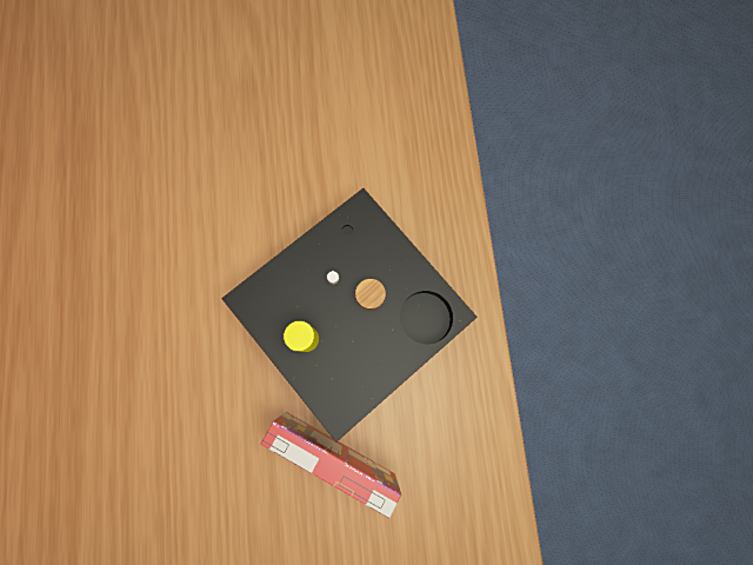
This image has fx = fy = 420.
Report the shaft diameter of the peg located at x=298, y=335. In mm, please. 25 mm
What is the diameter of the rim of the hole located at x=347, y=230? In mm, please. 12 mm
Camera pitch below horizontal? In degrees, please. 79 deg
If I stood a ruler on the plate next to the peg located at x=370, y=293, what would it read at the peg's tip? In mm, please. 12 mm
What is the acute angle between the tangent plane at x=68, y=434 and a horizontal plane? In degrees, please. 0 deg
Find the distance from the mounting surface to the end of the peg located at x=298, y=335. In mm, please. 51 mm
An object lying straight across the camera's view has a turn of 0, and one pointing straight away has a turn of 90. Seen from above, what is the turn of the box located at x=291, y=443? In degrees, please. 29 deg
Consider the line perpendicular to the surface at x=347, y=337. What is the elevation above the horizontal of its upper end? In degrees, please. 90 deg
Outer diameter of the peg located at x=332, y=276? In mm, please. 11 mm
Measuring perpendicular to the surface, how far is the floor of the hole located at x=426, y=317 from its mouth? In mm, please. 16 mm
